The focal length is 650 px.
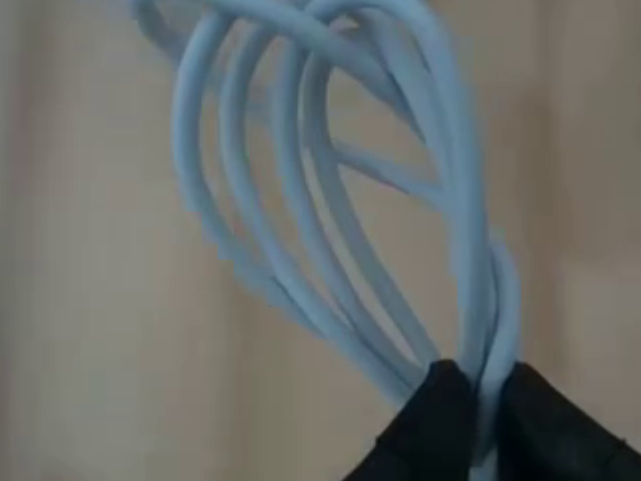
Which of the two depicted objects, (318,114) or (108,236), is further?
(108,236)

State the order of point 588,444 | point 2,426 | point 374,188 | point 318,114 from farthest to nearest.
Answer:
1. point 2,426
2. point 374,188
3. point 318,114
4. point 588,444

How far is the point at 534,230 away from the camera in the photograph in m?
0.240

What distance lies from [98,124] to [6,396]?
129 mm

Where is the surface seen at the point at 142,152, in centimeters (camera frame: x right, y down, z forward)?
(-7.8, -3.9, 31.4)

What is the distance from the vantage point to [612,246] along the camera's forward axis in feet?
0.748

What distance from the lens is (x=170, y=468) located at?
0.266m

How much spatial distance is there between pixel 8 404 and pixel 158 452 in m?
0.077

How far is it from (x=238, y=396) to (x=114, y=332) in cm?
6.6

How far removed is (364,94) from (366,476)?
24.2 cm

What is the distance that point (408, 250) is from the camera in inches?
10.25

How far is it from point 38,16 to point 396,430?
34.4 cm

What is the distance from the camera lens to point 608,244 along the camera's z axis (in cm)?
22.9

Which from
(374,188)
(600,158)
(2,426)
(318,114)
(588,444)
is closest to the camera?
(588,444)

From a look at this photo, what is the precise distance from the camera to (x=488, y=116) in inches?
10.21

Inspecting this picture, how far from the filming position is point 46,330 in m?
0.305

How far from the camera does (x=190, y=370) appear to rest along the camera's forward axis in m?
0.276

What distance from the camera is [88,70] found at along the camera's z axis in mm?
338

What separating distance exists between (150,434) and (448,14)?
21.5 cm

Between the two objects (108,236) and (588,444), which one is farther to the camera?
(108,236)

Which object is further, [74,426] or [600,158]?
[74,426]

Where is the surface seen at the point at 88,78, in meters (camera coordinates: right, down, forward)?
(-0.108, -0.076, 0.337)

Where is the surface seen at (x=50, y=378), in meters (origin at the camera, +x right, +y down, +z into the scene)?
(-0.114, 0.060, 0.297)
